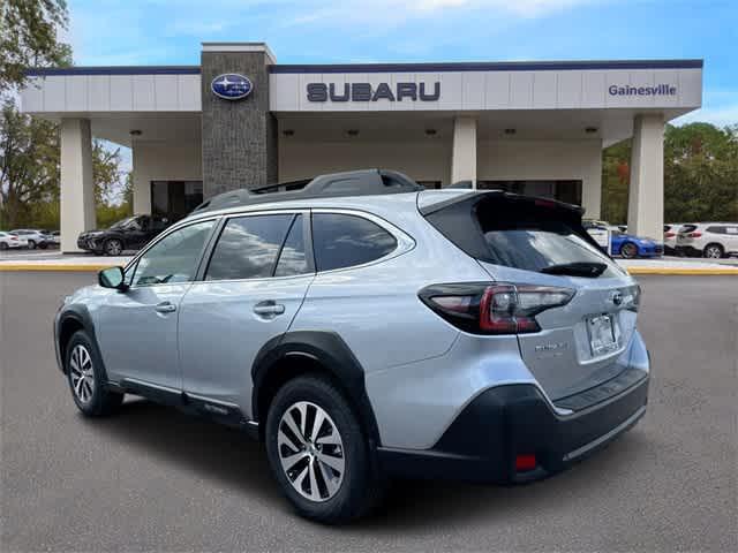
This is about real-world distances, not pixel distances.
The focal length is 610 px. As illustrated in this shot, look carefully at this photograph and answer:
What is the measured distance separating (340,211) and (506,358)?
1238 millimetres

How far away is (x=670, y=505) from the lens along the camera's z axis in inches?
130

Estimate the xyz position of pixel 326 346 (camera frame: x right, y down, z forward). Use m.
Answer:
(-0.20, 0.34, 2.97)

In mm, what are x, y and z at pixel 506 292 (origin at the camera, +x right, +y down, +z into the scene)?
(612, 69, 2717)

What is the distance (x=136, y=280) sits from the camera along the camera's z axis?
14.8ft

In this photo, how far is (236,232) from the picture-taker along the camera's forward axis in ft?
12.6

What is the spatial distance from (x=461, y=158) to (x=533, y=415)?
20.5 metres

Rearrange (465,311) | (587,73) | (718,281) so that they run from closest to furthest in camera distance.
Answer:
(465,311)
(718,281)
(587,73)

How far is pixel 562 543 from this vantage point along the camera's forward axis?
292 cm

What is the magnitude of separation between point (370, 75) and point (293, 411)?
19334mm

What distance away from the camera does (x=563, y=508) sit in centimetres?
327

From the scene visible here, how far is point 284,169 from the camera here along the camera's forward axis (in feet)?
91.7

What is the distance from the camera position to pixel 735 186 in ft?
156

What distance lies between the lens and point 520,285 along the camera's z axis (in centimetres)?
277

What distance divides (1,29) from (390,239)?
15.0 meters

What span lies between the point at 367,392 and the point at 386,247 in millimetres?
730

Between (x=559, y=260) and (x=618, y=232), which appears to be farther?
(x=618, y=232)

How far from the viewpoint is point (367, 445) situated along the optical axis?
9.52 feet

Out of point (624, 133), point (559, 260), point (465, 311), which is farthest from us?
point (624, 133)

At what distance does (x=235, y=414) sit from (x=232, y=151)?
18.5 m

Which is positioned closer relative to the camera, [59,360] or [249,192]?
[249,192]

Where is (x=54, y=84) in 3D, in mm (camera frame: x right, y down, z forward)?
(-11071, -6764, 21562)

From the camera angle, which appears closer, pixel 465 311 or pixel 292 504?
pixel 465 311
